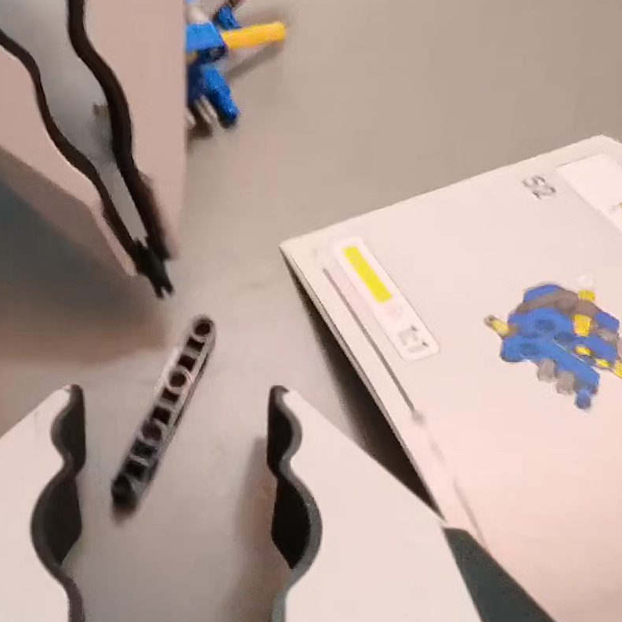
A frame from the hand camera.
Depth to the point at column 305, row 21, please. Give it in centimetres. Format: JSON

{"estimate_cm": 23.6}

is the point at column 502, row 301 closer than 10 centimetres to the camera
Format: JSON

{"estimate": false}

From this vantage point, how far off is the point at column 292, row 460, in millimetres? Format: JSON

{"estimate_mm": 104}

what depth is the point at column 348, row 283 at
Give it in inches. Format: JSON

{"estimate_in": 7.3}

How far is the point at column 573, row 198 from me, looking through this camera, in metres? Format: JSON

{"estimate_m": 0.208}

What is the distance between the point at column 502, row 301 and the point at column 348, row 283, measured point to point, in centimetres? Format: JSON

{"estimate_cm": 3.9}

